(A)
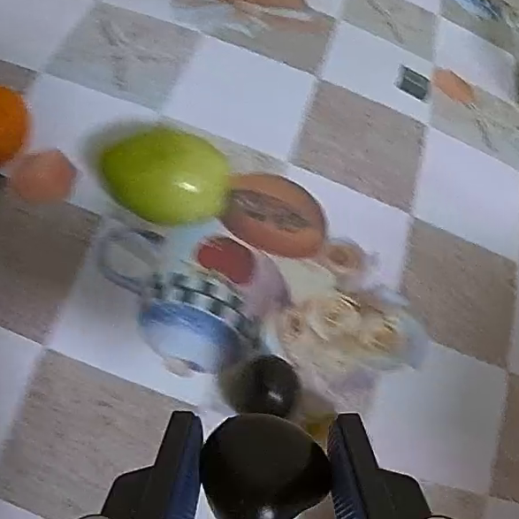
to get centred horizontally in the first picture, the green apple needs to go right.
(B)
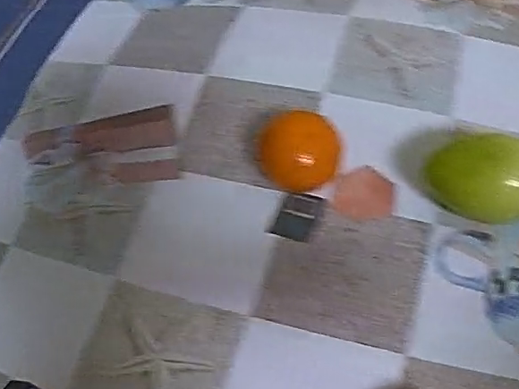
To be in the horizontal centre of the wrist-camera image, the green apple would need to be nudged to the left.
